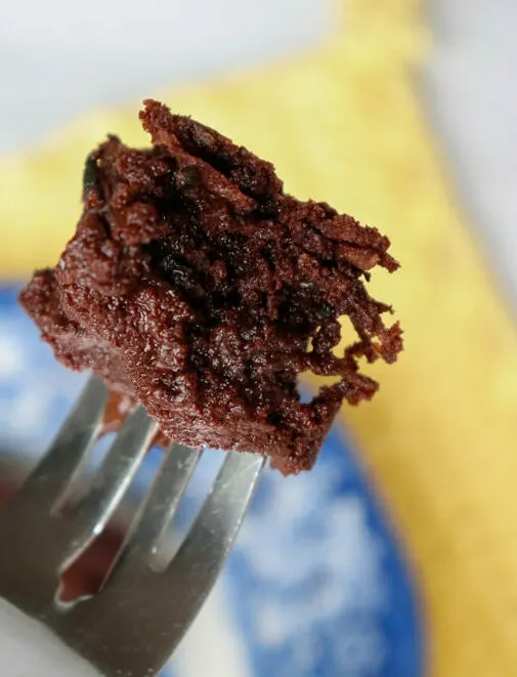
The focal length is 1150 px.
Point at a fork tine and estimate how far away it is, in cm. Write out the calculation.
Location: (113, 478)
Edges: (63, 566), (147, 415)
Span in the image = sqrt((147 - 63)^2 + (566 - 415)^2) = 173 px
Actual span: about 2.0 cm
Depth = focal length * actual span / span in the image = 1150 * 2.0 / 173 = 13.3 cm
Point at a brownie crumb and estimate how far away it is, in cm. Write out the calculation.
Location: (213, 294)
Edges: (84, 196), (357, 402)
Span in the image = sqrt((357 - 84)^2 + (402 - 196)^2) = 342 px
Actual span: about 3.3 cm
Depth = focal length * actual span / span in the image = 1150 * 3.3 / 342 = 11.1 cm
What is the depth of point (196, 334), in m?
0.11
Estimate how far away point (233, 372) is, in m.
0.11
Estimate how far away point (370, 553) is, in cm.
15.1
